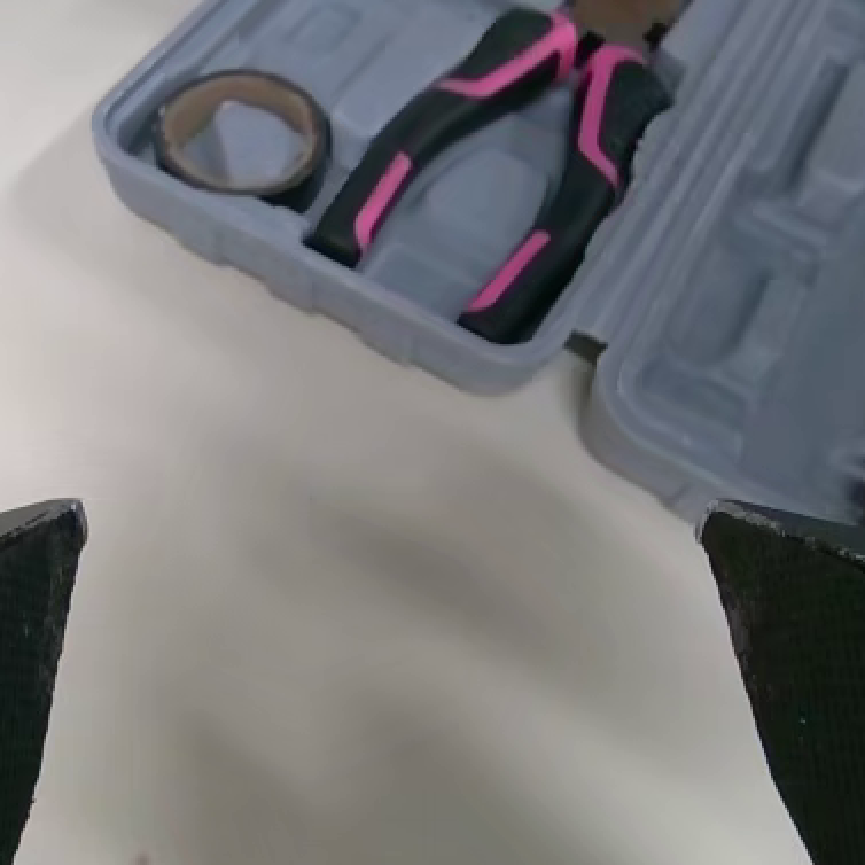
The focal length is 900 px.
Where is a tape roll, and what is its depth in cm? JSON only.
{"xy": [186, 113], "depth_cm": 22.5}
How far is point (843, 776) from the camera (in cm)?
7.6
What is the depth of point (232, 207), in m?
0.20
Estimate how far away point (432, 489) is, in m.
0.19
